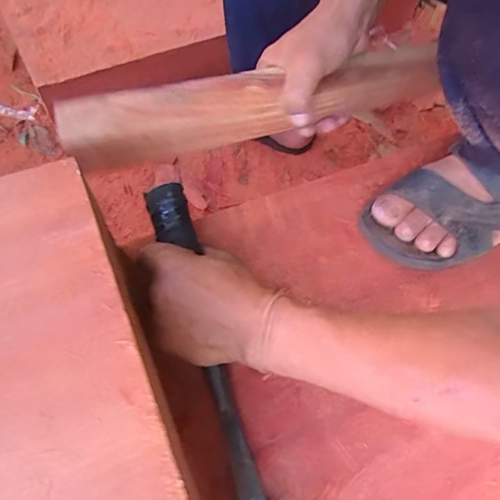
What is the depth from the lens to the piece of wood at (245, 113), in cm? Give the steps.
Edge pixels: (58, 139), (437, 79)
Actual span across the line of sight ≈ 34.4 cm
Span in pixels = √((437 − 58)² + (139 − 79)²) = 384 px
Focal length ≈ 430 px
Depth = focal length × actual span ÷ span in pixels = 430 × 34.4 ÷ 384 = 38.5 cm
